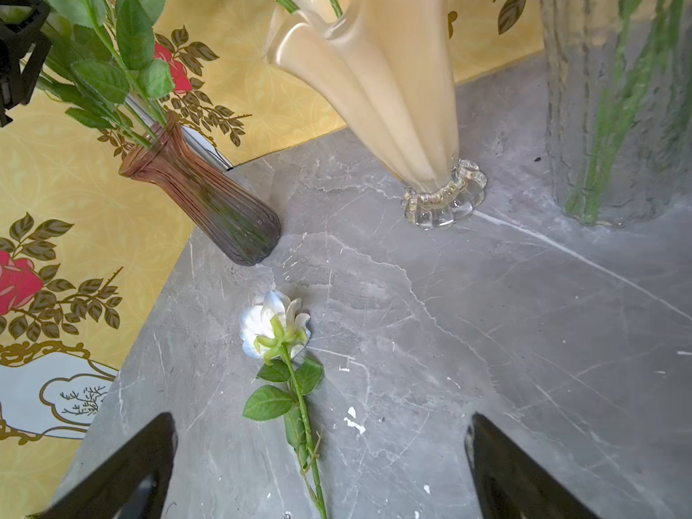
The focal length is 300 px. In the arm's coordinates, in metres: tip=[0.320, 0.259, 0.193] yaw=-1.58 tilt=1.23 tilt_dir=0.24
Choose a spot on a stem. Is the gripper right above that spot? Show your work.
Stem: at (308, 433)
Spot straight below the gripper: (462, 484)
Error right in the image ≈ -0.120 m
Error up in the image ≈ 0.039 m
Image right, in the arm's axes = (cos(yaw), sin(yaw)) = (cos(-1.58), sin(-1.58)) = (-0.009, -1.000)
Image up, in the arm's axes = (-sin(yaw), cos(yaw)) = (1.000, -0.009)
Move = error right * image right + error up * image up = -0.120 * (-0.009, -1.000) + 0.039 * (1.000, -0.009) = (0.040, 0.120) m
Goal = tip + move = (0.320, 0.259) + (0.040, 0.120) = (0.360, 0.379) m
Length of the move = sqrt(0.040^2 + 0.120^2) = 0.126 m
Lined up (within 0.02 m)? 0.126 >= 0.02, so no
